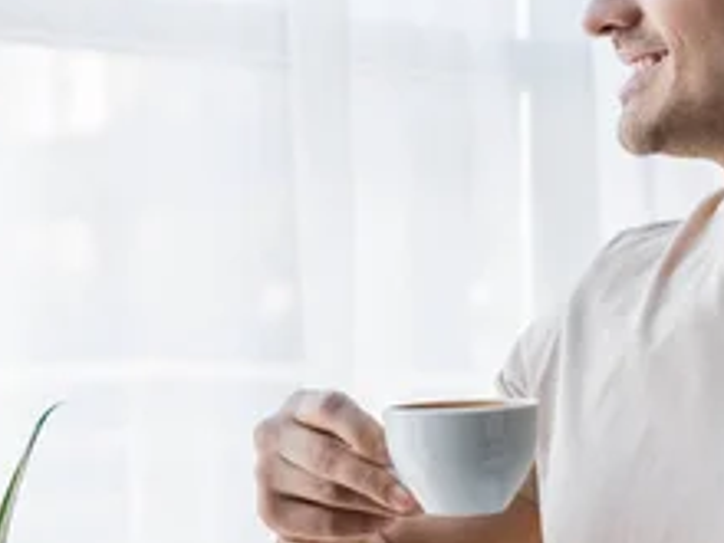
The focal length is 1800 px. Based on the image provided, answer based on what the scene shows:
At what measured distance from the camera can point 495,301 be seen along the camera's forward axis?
2.43m

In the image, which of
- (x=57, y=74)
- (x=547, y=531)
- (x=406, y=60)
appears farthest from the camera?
(x=406, y=60)

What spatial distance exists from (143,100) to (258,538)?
1.69ft

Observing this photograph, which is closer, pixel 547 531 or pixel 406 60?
pixel 547 531

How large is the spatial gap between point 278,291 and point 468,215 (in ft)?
1.31

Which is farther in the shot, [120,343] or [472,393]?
[472,393]

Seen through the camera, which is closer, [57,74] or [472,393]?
[57,74]

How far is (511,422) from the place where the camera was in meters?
1.11

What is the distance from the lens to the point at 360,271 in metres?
2.25

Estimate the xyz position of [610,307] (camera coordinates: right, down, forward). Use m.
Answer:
(0.20, 0.03, 1.44)

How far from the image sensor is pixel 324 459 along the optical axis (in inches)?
48.0

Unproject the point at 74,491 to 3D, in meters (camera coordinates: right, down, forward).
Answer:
(-0.30, 0.23, 1.92)

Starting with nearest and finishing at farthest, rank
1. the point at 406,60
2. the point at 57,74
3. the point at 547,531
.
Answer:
the point at 547,531 → the point at 57,74 → the point at 406,60

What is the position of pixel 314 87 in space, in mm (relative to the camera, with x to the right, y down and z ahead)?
(-55, -213, 2094)

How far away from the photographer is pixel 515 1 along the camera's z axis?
2.44 meters

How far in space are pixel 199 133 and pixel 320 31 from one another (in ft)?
0.65

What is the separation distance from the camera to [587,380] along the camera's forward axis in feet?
4.62

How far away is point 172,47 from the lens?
199 centimetres

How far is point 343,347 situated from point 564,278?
1.65 ft

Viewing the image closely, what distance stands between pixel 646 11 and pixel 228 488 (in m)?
0.92

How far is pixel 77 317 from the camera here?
1916 millimetres

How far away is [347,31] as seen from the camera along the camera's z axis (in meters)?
2.12

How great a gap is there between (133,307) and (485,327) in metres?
0.61
